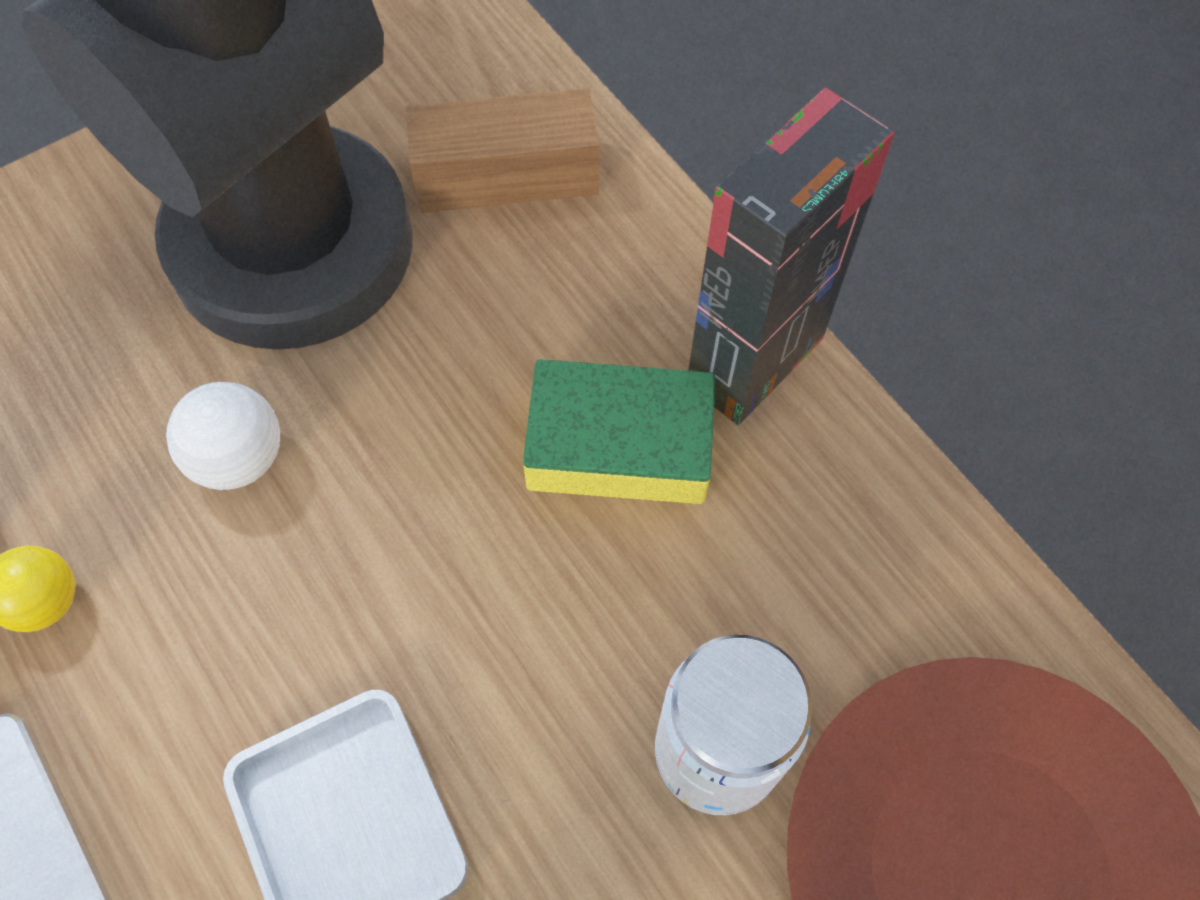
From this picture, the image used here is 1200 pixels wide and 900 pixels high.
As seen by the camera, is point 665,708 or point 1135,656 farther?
point 1135,656

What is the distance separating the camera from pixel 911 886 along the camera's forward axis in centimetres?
52.8

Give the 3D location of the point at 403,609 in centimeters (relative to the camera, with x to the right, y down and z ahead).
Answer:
(-10.2, 8.2, 58.8)

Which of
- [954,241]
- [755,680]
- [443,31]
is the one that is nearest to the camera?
[755,680]

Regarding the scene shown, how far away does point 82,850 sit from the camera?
0.53 metres

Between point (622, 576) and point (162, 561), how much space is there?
24.2 centimetres

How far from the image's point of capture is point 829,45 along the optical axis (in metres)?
1.70

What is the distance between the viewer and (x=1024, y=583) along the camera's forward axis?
0.60 metres

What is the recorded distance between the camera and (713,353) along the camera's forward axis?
1.954 feet

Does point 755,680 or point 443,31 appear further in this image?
point 443,31

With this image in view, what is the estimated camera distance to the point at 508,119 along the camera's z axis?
0.67m

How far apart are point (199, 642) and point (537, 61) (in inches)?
16.79

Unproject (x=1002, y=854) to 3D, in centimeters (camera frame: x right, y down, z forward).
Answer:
(18.9, 19.0, 53.4)

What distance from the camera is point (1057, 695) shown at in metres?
0.55

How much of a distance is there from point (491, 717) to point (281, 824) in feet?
0.36

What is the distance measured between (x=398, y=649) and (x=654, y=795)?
0.484ft

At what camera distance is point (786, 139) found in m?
0.50
